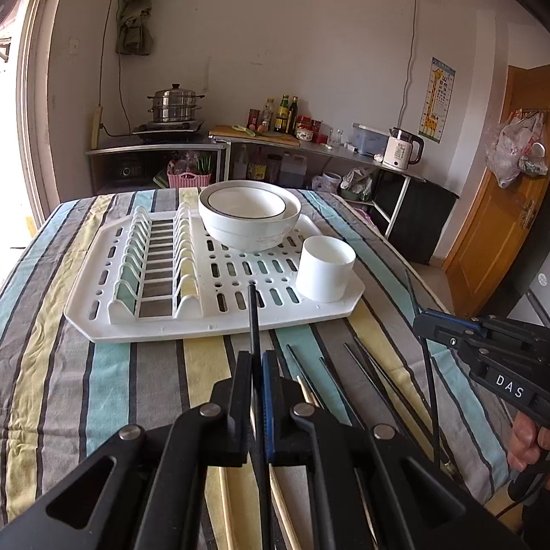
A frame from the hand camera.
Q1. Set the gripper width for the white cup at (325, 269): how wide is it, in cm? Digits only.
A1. 6.7

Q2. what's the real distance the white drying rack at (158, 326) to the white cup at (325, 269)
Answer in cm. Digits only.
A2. 19.8

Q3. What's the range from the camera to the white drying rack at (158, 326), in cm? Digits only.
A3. 26.5

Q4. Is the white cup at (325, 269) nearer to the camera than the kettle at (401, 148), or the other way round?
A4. white cup

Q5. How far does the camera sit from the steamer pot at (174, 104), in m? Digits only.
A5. 1.024

